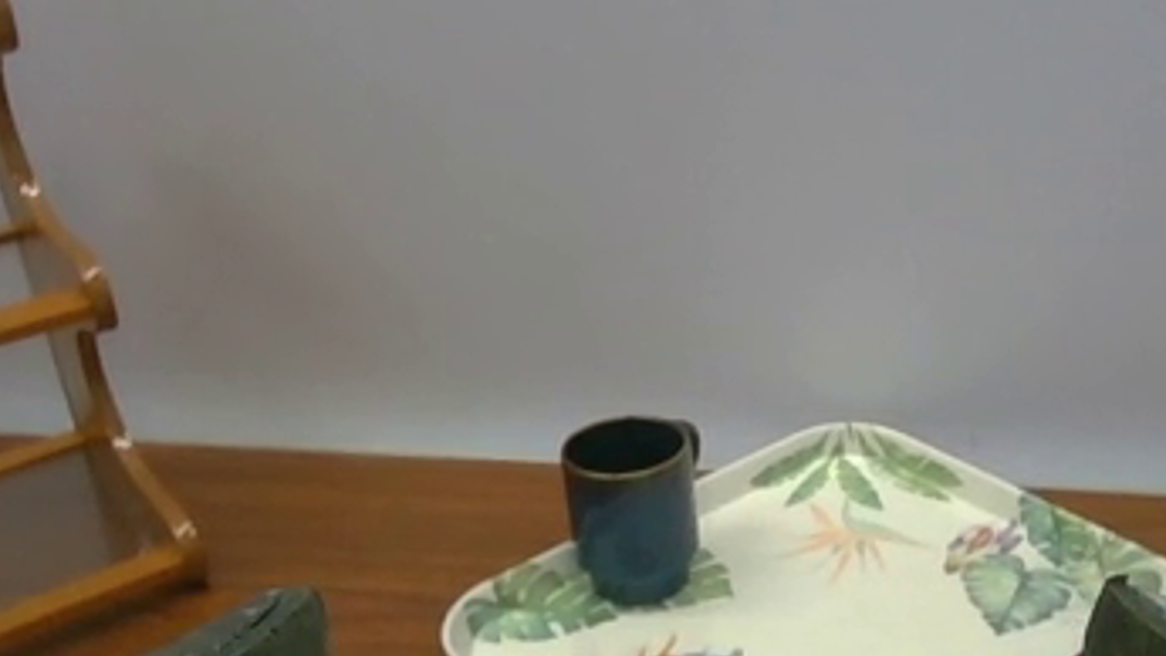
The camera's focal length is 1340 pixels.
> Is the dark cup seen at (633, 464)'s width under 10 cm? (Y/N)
Y
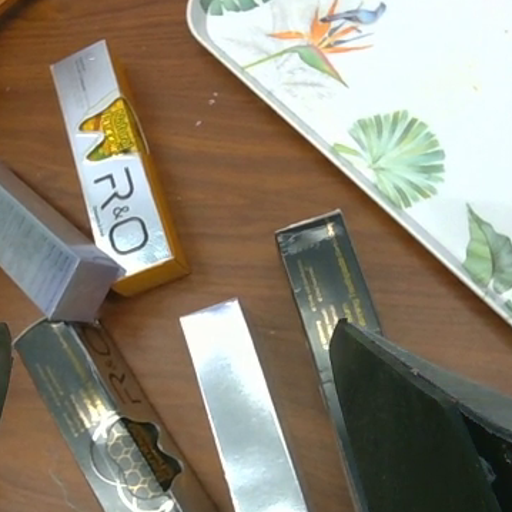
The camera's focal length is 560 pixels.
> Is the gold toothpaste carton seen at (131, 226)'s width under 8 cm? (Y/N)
Y
